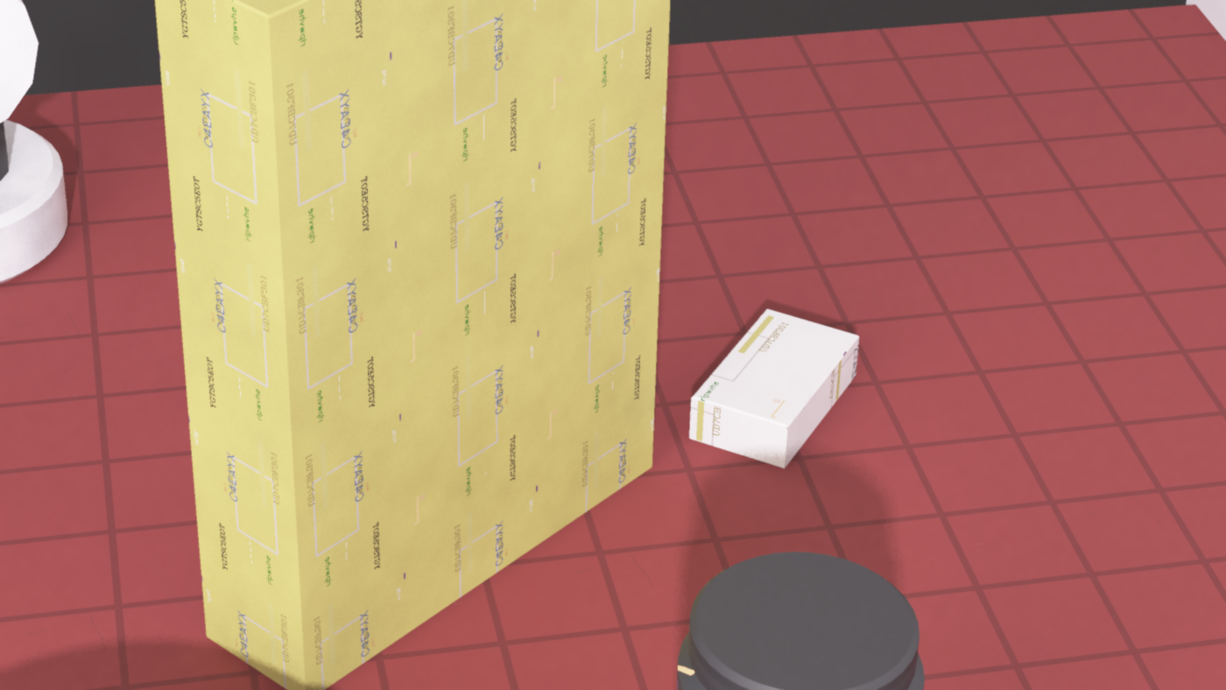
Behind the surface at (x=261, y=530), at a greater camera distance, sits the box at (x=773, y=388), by 165 millimetres.
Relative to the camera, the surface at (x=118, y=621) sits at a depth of 1038 millimetres.
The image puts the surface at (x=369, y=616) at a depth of 1011 millimetres.
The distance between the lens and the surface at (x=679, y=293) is 1236 millimetres.
